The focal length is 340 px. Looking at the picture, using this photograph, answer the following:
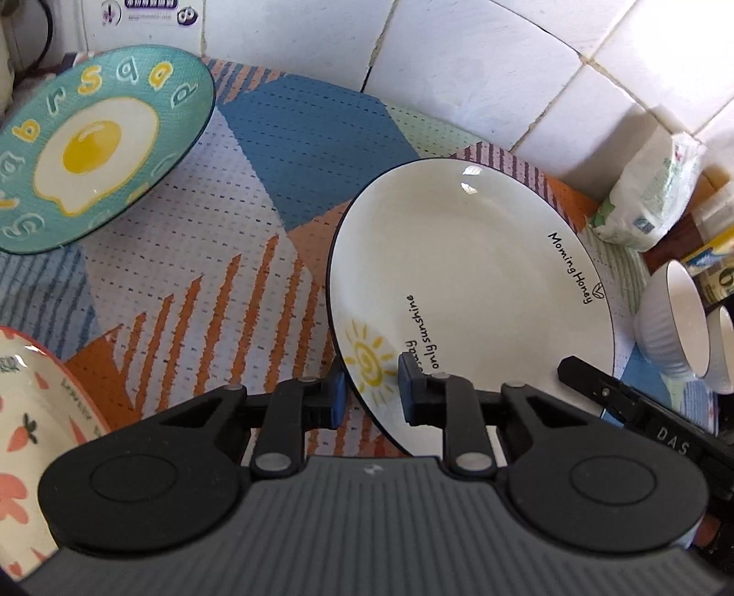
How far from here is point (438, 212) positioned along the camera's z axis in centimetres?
19.8

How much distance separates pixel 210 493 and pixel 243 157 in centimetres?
21.0

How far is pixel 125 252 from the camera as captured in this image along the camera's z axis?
162 millimetres

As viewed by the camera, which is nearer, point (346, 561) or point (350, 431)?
point (346, 561)

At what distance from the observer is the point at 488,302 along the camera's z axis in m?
0.20

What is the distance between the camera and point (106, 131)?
180mm

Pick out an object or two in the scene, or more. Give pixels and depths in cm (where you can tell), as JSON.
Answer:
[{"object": "tiled wall", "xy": [459, 60], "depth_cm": 22.3}, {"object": "patterned mat", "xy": [285, 193], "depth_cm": 20.6}, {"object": "teal fried-egg plate", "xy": [97, 147], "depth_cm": 17.3}, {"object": "white sun plate", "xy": [468, 284], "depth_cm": 19.5}, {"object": "carrot-print plate", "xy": [28, 413]}]

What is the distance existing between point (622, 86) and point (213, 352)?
1.180 feet

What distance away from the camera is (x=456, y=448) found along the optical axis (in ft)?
0.21

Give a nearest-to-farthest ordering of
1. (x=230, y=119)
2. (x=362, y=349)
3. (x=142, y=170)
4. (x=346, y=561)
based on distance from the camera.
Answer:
(x=346, y=561) → (x=362, y=349) → (x=142, y=170) → (x=230, y=119)

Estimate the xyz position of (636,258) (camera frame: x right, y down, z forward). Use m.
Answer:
(0.314, -0.030, 0.312)

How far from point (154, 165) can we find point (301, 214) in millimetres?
104

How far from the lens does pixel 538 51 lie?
0.20 metres

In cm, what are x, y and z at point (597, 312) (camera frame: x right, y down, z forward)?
(15.3, 1.9, 19.2)

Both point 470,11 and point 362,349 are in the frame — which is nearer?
point 362,349

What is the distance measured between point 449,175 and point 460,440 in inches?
6.82

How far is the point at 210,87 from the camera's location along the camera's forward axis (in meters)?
0.19

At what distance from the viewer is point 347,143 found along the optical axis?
23.6cm
